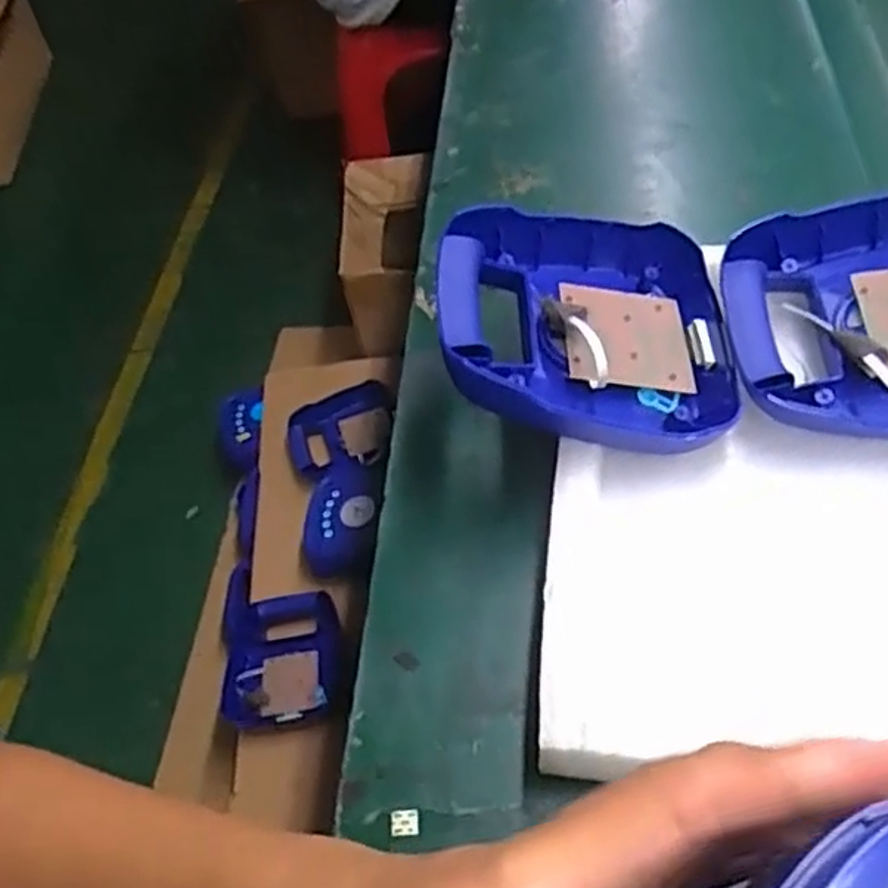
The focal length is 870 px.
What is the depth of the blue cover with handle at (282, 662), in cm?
115.6
